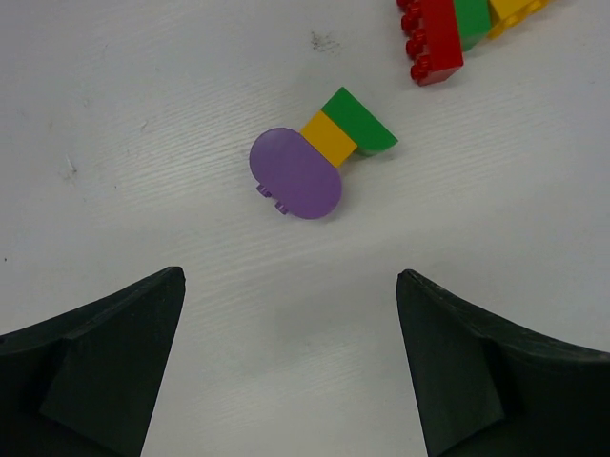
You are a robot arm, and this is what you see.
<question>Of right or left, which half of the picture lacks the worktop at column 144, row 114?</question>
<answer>Right.</answer>
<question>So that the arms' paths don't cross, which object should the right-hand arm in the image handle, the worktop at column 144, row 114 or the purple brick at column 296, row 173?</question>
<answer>The purple brick.</answer>
